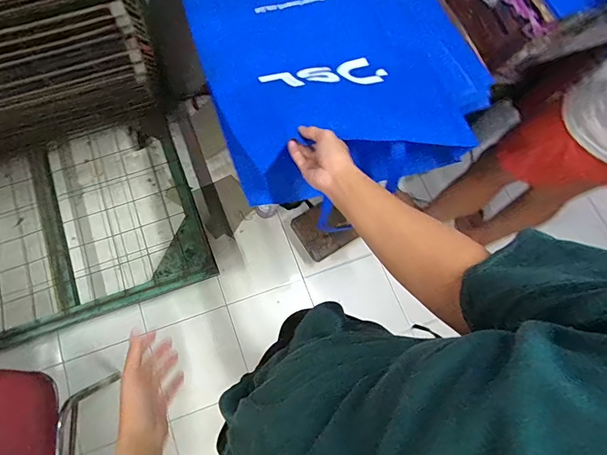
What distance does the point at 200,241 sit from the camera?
1.35m

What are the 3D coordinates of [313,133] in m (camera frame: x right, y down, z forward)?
(0.011, -0.138, 0.573)

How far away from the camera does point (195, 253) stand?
1325 mm

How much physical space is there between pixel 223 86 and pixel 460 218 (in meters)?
1.19

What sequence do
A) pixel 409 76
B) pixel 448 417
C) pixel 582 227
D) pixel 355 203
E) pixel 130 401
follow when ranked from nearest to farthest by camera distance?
pixel 448 417 → pixel 130 401 → pixel 355 203 → pixel 409 76 → pixel 582 227

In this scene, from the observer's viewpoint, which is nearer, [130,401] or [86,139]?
[130,401]

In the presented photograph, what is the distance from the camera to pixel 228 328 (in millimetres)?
1374

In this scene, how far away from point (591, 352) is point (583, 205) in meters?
1.81

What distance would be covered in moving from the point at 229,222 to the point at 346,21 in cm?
83.1

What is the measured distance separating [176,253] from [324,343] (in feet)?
3.25

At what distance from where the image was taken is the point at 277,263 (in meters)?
1.48

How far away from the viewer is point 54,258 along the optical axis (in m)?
1.25

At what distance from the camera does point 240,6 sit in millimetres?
845

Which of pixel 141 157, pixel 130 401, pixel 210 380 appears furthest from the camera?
pixel 141 157

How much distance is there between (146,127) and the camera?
4.672 ft

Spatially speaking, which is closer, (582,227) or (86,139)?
(86,139)

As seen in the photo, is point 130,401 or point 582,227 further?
point 582,227

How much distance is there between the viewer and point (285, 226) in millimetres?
1500

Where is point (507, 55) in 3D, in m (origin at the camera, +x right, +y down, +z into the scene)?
(0.399, -0.345, 0.836)

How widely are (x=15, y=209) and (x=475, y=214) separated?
1.74 metres

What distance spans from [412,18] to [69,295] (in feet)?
4.19

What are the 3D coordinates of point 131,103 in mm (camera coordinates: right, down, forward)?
(-651, -468, 1366)

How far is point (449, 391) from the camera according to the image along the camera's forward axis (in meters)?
0.22
